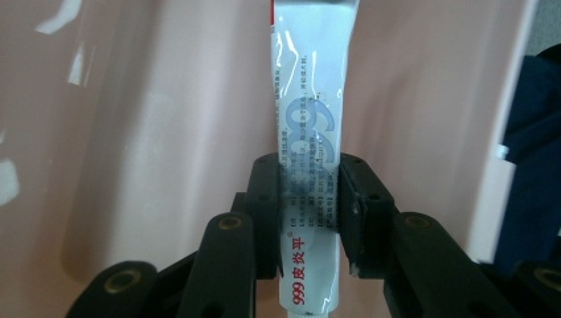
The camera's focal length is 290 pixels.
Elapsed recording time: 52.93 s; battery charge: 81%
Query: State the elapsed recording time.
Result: The elapsed recording time is 52.93 s.
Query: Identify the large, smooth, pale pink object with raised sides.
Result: A plastic bin or tray
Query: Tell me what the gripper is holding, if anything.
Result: The gripper is holding a white tube with red and dark printed characters.
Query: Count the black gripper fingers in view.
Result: There are two black gripper fingers.
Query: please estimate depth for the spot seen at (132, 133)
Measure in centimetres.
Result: 17.4 centimetres
